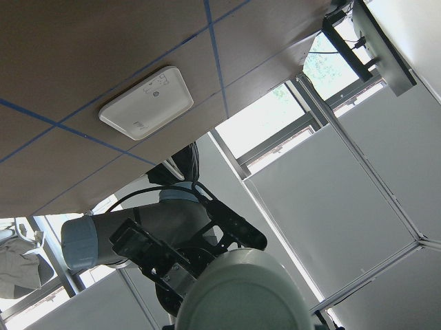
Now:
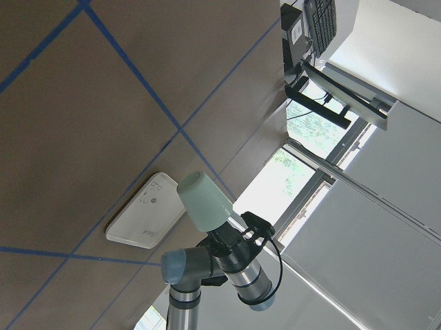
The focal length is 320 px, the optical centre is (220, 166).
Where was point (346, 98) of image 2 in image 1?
[381, 48]
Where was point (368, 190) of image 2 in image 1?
[356, 148]
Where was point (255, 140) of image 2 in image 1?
[271, 63]
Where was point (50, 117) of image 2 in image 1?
out of view
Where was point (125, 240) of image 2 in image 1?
[115, 126]
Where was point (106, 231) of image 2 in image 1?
[100, 110]
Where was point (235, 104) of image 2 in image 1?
[273, 16]
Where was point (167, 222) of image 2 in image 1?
[159, 119]
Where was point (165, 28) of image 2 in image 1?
out of view
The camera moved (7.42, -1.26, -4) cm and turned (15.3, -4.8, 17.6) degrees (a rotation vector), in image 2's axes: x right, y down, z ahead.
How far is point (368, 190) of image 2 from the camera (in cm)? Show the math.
Match in image 1: (356, 148)
Lens distortion: small
With the camera's turn undone = (356, 148) rotated by (-15.3, 4.8, -17.6) degrees = (390, 187)
Disparity in x = 390 − 368 = 22 px
Pixels from centre = 390 − 220 = 170 px
Depth = (focal length × move right − pixels from centre × move ahead) / disparity = (320 × 7.42 − 170 × (-4)) / 22 = (2374.4 − (-680)) / 22 = 3054.4 / 22 = 138.8 cm
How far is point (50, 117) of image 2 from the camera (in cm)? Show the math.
Match in image 1: out of view, so can't triangulate
Estimated depth ≈ 49.4 cm
